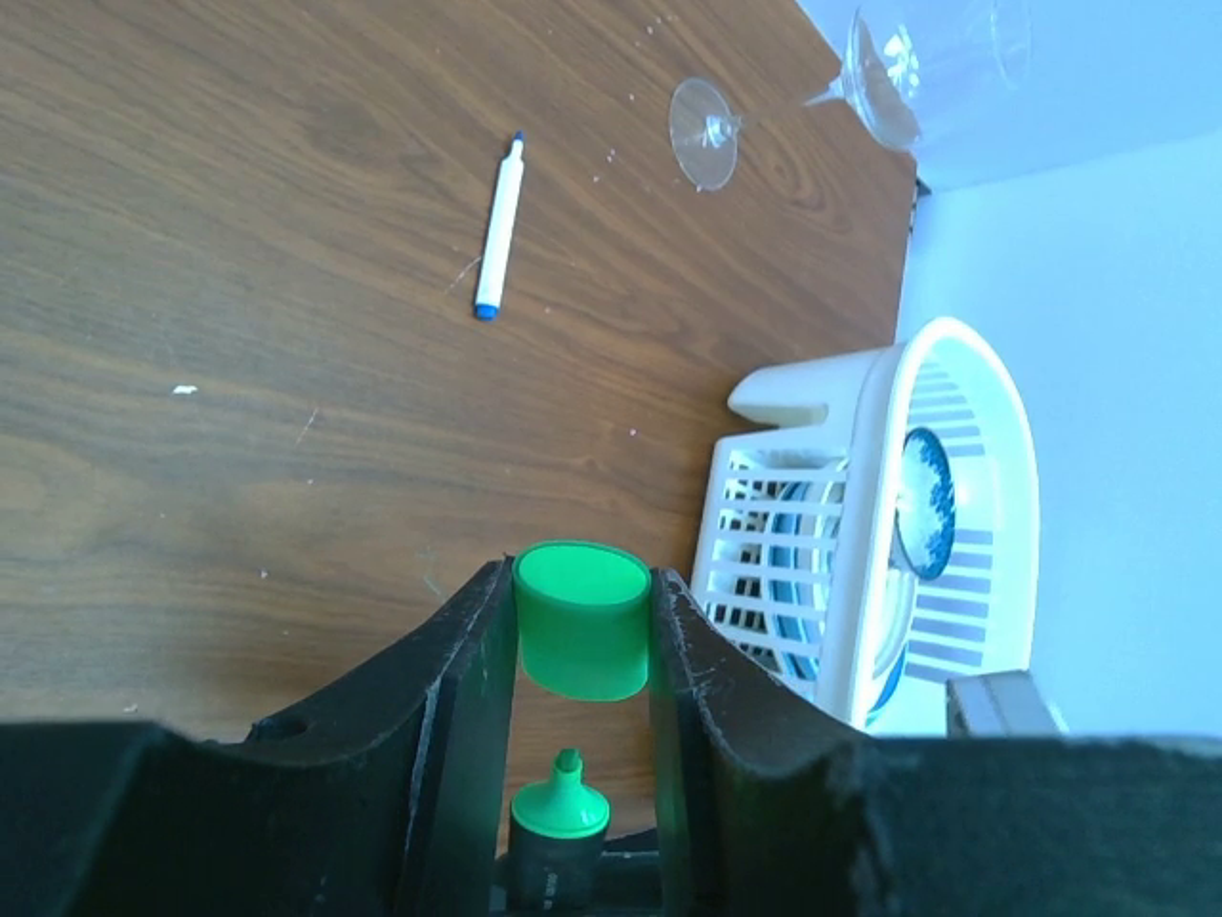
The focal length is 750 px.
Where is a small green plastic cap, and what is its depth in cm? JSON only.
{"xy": [579, 591], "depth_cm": 13.3}
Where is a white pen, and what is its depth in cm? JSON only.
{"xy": [493, 262], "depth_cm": 41.6}
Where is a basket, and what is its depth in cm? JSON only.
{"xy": [795, 581], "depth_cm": 47.2}
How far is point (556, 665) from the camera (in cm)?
13.8
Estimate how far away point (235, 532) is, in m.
0.329
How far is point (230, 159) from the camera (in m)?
0.323
